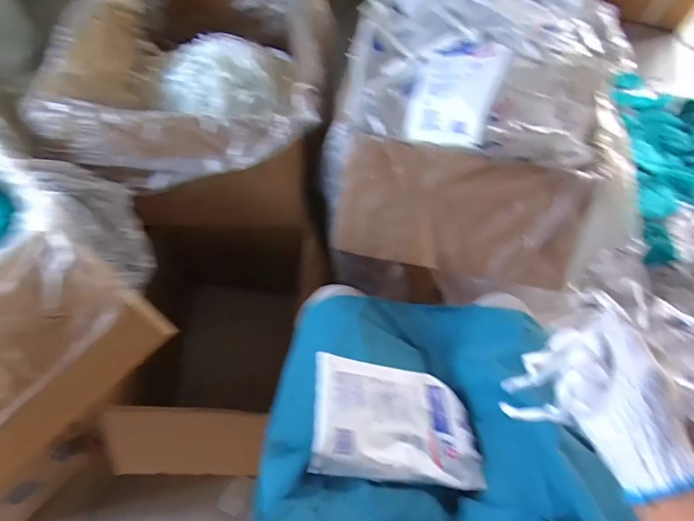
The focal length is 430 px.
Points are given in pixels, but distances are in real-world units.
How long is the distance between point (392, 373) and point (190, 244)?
0.671m

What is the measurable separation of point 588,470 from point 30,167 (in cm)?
78.7

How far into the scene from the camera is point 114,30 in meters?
0.917

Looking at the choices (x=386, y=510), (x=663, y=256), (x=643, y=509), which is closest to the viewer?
(x=643, y=509)

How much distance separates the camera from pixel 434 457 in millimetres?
463

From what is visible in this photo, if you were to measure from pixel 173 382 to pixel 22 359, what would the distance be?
1.652 feet

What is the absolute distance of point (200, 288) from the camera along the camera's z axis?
1032 millimetres

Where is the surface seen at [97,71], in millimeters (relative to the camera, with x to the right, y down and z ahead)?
(-476, -363, 868)

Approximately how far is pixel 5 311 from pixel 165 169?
0.305 metres

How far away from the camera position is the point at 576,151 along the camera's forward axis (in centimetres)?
63.1

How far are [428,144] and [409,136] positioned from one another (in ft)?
0.133

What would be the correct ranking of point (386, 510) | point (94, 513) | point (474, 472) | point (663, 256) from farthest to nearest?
point (663, 256)
point (94, 513)
point (474, 472)
point (386, 510)

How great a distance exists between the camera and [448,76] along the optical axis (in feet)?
2.035

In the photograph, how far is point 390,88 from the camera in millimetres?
692

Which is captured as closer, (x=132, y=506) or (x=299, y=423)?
(x=299, y=423)

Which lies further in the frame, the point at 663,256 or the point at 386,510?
the point at 663,256

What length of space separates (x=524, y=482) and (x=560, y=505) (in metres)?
0.041

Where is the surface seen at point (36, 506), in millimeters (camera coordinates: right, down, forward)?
(-564, 449, 834)

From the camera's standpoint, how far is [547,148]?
63.9 cm

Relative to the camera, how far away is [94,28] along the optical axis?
862 millimetres

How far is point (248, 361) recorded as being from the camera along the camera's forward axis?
106.1 centimetres

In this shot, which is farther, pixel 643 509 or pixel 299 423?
pixel 299 423

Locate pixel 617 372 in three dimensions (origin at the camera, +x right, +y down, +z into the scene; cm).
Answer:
(21.8, 9.0, 32.9)
